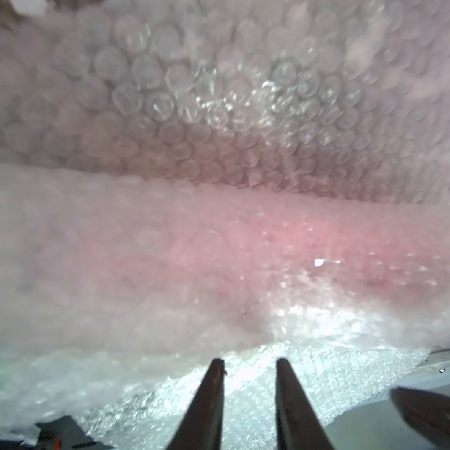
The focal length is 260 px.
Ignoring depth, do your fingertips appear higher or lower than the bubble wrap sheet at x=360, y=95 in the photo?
lower
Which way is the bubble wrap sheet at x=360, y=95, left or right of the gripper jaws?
right
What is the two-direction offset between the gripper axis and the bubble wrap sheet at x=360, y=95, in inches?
right: 2.2, then up: 3.4
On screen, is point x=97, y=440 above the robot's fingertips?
no
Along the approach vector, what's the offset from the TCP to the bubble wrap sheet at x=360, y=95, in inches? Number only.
3.0
